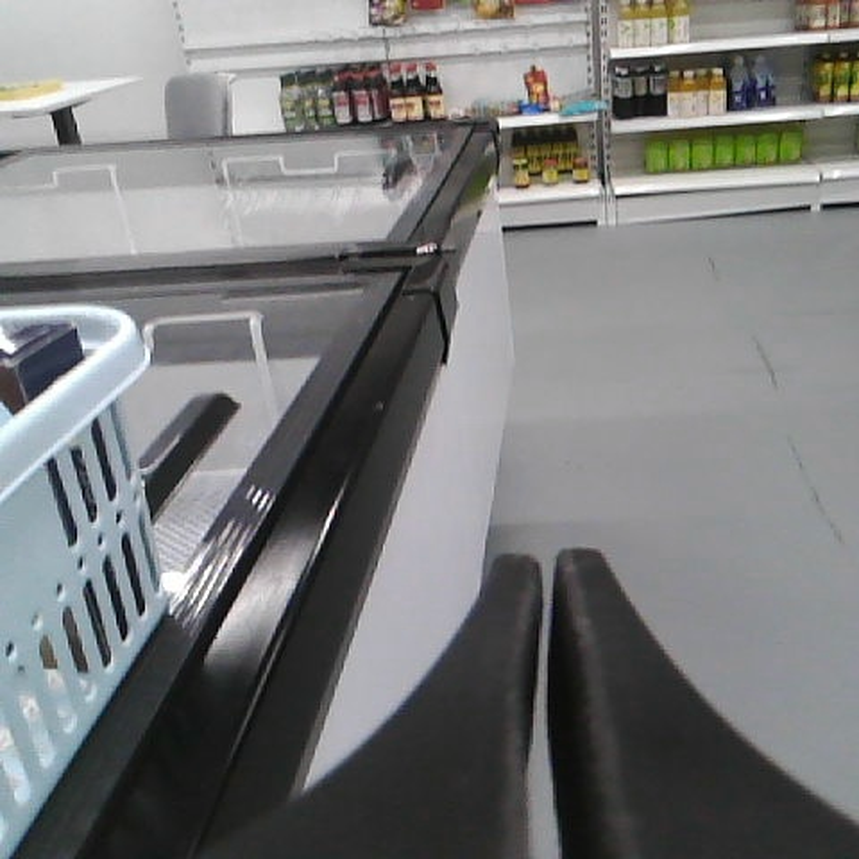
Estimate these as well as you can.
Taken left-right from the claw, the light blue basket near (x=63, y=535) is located eighteen centimetres left.
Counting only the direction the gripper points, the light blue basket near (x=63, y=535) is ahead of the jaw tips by twenty centimetres.
